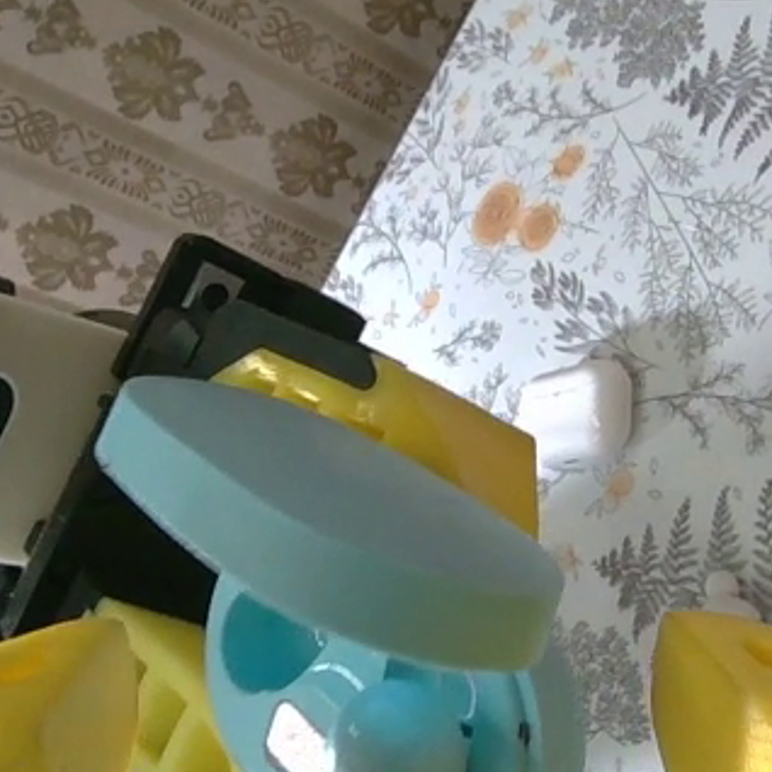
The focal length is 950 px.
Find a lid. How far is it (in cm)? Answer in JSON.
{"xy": [341, 532], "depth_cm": 8.5}
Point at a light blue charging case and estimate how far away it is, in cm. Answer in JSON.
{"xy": [389, 688], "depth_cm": 10.8}
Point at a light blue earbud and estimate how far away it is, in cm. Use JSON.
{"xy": [401, 748], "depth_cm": 10.2}
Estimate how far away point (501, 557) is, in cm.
9.3
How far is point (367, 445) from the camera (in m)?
0.11
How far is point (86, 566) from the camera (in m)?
0.17
